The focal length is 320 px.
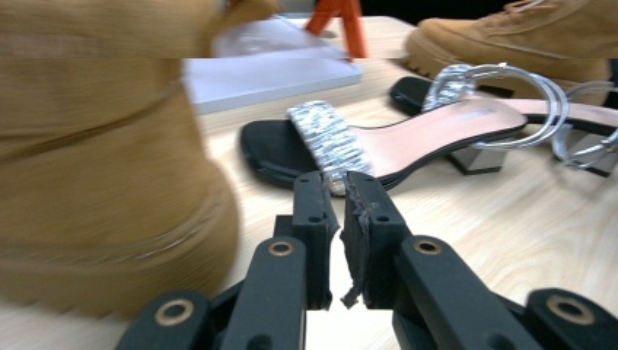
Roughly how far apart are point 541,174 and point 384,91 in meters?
0.198

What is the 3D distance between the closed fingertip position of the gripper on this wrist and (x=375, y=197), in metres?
0.028

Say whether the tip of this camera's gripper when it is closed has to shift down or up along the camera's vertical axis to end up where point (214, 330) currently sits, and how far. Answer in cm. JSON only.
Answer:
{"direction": "down", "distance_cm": 2.2}

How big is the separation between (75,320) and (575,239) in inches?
13.61

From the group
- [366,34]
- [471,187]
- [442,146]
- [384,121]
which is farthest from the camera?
[366,34]

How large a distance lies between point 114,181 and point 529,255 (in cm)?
26.9

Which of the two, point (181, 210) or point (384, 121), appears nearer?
point (181, 210)

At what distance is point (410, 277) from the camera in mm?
65

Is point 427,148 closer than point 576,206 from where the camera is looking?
Yes

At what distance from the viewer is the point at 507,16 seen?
1.254 feet

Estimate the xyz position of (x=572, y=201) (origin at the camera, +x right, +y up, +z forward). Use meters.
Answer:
(0.250, -0.025, 0.298)

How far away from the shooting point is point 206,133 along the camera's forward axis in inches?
10.63

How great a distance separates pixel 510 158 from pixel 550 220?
0.296ft

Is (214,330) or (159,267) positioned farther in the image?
(159,267)

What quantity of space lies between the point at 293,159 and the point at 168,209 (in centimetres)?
12.5

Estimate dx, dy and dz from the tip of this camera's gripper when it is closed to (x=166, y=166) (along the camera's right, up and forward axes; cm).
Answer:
(-6.8, 1.1, 1.7)

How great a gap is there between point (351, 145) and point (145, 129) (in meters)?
0.152

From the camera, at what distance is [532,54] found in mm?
374

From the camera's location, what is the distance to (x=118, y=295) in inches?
5.45

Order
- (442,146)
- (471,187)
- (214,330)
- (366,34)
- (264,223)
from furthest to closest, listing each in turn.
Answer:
(366,34)
(471,187)
(442,146)
(264,223)
(214,330)

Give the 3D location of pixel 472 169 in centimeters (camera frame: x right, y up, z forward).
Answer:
(15.3, 0.5, 29.3)

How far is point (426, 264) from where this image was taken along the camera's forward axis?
0.064 meters

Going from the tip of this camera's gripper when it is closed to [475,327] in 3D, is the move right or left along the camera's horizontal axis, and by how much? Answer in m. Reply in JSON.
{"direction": "right", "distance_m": 0.017}

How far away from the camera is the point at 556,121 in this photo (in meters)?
0.267

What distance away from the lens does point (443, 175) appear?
290 mm

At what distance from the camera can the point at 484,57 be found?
0.409m

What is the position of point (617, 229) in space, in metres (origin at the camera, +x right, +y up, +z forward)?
(0.274, -0.048, 0.279)
